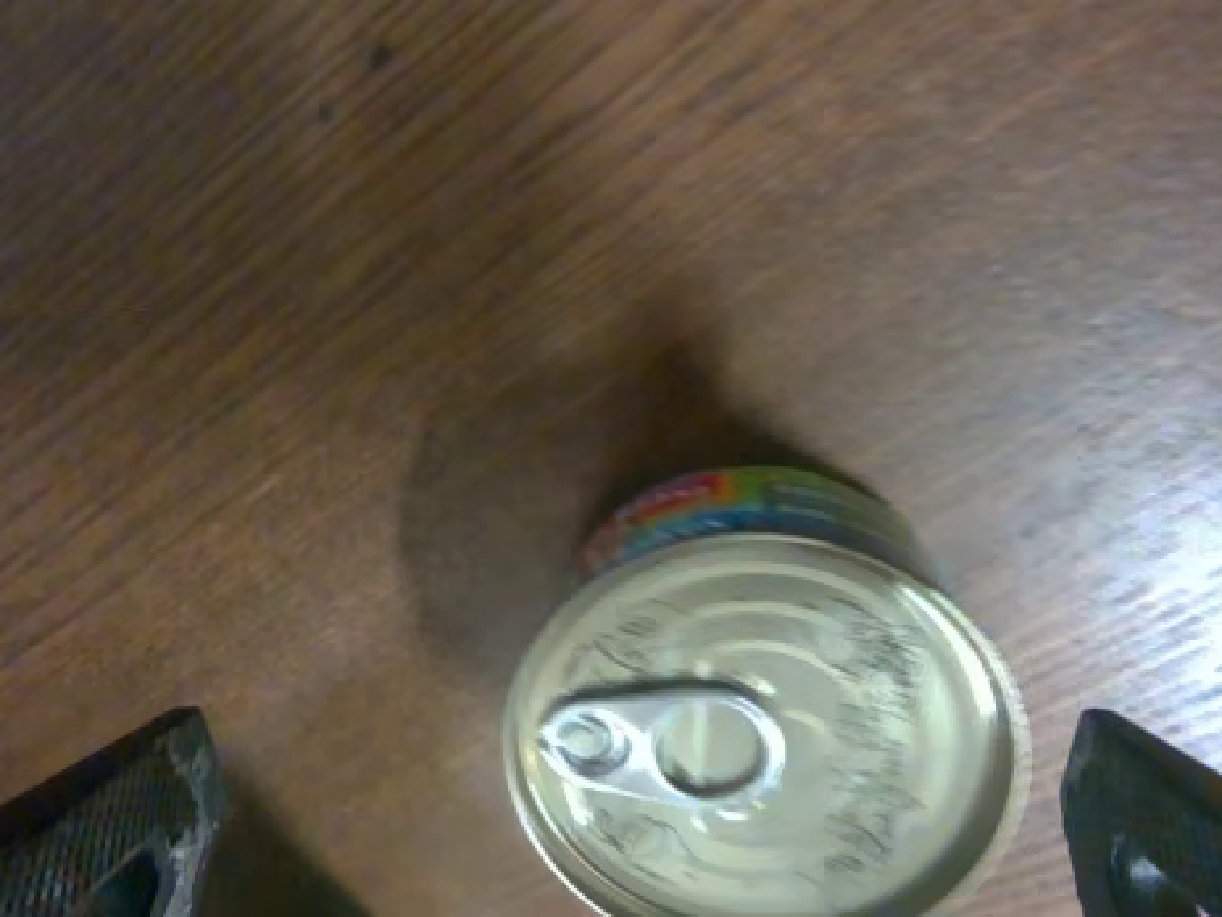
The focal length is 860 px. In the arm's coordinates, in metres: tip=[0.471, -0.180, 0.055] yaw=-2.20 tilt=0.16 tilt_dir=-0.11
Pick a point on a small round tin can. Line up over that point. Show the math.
Small round tin can: at (770, 733)
Where the gripper would land: (665, 621)
Gap right in the picture: about 0.016 m
Gap up in the picture: about -0.019 m
Picture right, in the arm's axes = (cos(yaw), sin(yaw)) = (cos(-2.20), sin(-2.20)) = (-0.589, -0.808)
Picture up, in the arm's axes = (-sin(yaw), cos(yaw)) = (0.808, -0.589)
Move = gap right * picture right + gap up * picture up = 0.016 * (-0.589, -0.808) + (-0.019) * (0.808, -0.589) = (-0.025, -0.002) m
Target = tip + move = (0.471, -0.180) + (-0.025, -0.002) = (0.446, -0.182) m
Length of the move = sqrt((-0.025)^2 + (-0.002)^2) = 0.025 m
Lined up already (within 0.02 m)? 0.025 >= 0.02, so no
